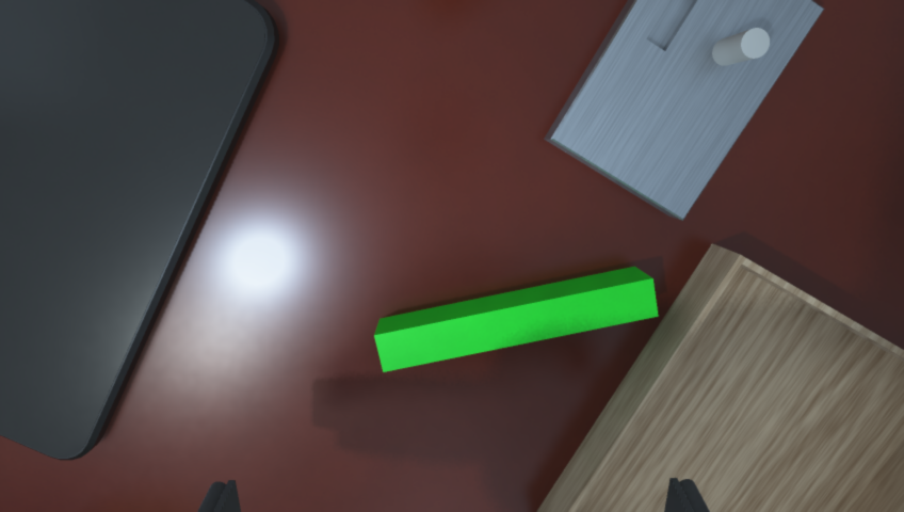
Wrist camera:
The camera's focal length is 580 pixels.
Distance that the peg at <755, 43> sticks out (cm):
1.5 centimetres
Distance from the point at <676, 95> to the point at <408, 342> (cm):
10.1 centimetres
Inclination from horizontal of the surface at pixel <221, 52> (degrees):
0 deg
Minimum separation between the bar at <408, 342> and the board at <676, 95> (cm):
1.8 centimetres
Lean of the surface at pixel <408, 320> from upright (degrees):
0 deg
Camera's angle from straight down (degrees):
12 deg
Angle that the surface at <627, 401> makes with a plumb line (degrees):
0 deg
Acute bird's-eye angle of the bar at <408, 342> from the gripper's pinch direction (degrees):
11 deg
